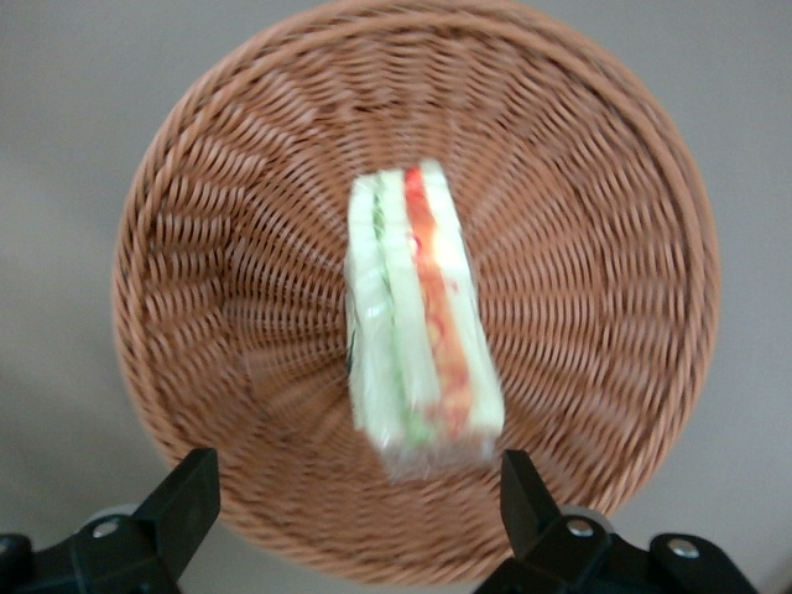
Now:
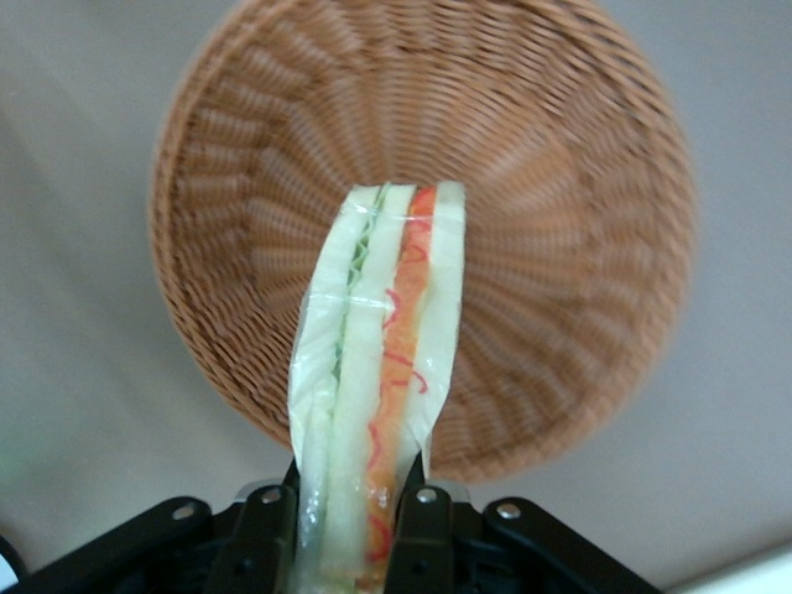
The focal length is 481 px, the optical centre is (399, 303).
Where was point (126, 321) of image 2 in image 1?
[99, 483]
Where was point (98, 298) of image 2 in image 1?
[58, 467]
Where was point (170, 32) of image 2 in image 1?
[94, 149]
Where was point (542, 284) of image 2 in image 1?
[562, 306]
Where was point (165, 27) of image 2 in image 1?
[87, 145]
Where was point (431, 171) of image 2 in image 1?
hidden
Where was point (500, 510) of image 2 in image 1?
on the gripper
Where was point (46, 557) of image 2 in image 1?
out of view
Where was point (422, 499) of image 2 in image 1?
on the gripper
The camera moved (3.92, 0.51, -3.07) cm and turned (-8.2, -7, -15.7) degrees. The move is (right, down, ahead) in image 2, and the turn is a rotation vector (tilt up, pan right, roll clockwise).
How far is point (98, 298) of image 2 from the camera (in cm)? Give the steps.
In image 1: (58, 467)
Lens distortion: small
With the camera's turn undone = (58, 467) rotated by (8.2, 7, 15.7) degrees = (127, 305)
Parallax in x = 127 - 98 = 29 px
Pixels from centre = 127 - 399 = -272 px
Depth = (focal length × move right - pixels from centre × move ahead) / parallax = (481 × 3.92 - (-272) × (-3.07)) / 29 = (1885.52 - 835.04) / 29 = 1050.48 / 29 = 36.2 cm
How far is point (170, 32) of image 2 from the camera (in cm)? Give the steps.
In image 1: (94, 149)
Lens distortion: small
With the camera's turn undone = (94, 149) rotated by (8.2, 7, 15.7) degrees = (214, 11)
Parallax in x = 214 - 170 = 44 px
Pixels from centre = 214 - 399 = -185 px
Depth = (focal length × move right - pixels from centre × move ahead) / parallax = (481 × 3.92 - (-185) × (-3.07)) / 44 = (1885.52 - 567.95) / 44 = 1317.57 / 44 = 29.9 cm
